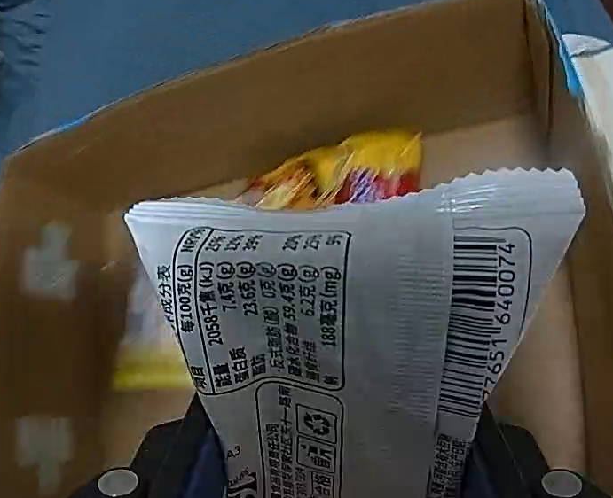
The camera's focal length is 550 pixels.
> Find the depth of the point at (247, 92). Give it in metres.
It's 0.273 metres away.
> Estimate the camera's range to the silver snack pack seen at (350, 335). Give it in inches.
Maybe 3.2 inches.
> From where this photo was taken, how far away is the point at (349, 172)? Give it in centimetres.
Depth: 28.8 centimetres.
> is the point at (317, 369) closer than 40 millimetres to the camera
No.
